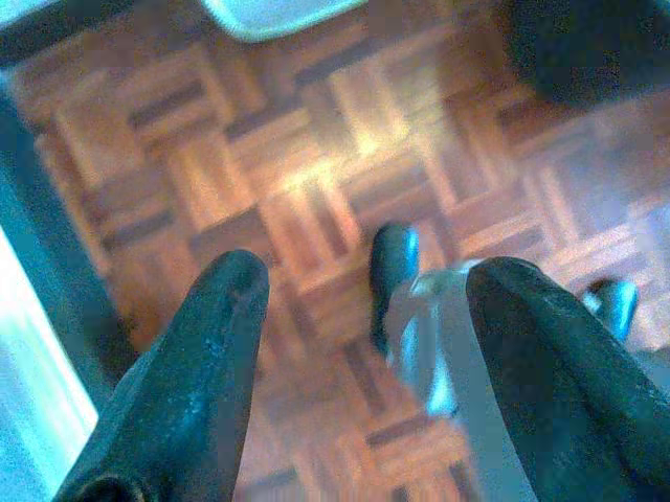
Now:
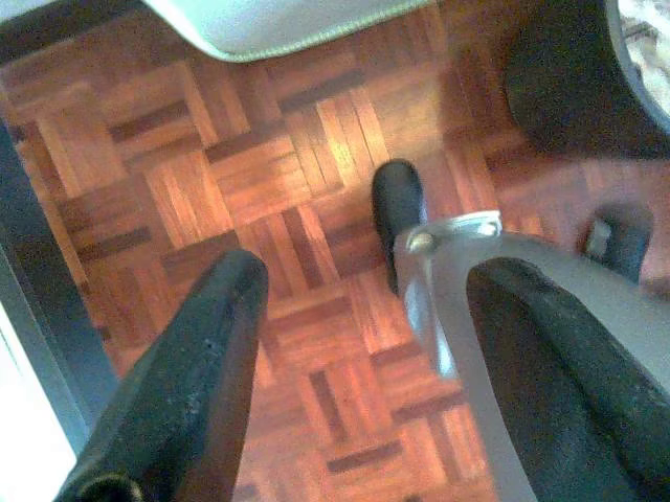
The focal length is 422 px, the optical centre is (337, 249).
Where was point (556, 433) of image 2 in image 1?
on the gripper
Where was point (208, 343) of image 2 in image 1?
on the gripper
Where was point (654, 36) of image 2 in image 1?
out of view
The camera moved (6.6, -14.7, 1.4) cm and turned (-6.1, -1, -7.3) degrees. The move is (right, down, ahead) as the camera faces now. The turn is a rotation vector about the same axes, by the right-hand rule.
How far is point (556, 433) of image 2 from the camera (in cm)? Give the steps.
Match in image 1: it moves with the camera, so can't triangulate
Estimated depth ≈ 6.6 cm
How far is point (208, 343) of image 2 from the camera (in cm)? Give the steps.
Match in image 1: it moves with the camera, so can't triangulate
Estimated depth ≈ 6.4 cm
